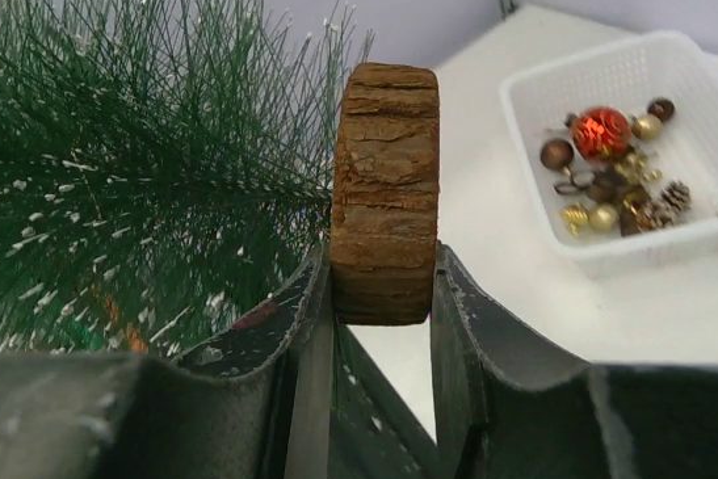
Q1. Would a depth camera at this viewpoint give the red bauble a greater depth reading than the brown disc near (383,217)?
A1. Yes.

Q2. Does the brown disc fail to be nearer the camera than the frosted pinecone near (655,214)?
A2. No.

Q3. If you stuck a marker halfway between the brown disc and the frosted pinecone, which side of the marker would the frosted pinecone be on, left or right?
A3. Right.

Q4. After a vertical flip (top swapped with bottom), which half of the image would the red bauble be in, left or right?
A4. Right.

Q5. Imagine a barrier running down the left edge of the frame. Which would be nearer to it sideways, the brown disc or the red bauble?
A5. The brown disc.

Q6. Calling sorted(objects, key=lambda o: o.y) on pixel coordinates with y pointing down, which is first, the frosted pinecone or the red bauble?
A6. The red bauble.

